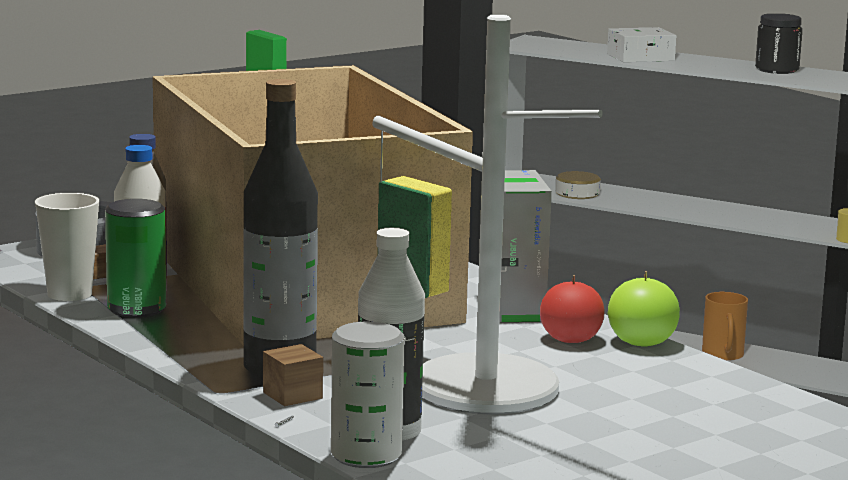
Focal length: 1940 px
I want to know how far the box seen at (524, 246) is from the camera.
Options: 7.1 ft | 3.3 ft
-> 7.1 ft
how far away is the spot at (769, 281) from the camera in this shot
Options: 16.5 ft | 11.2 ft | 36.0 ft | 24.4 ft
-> 16.5 ft
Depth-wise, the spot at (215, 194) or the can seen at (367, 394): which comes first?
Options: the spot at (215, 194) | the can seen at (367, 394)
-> the can seen at (367, 394)
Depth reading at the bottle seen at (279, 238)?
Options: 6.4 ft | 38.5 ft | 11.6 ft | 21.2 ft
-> 6.4 ft
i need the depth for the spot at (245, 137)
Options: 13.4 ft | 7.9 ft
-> 7.9 ft
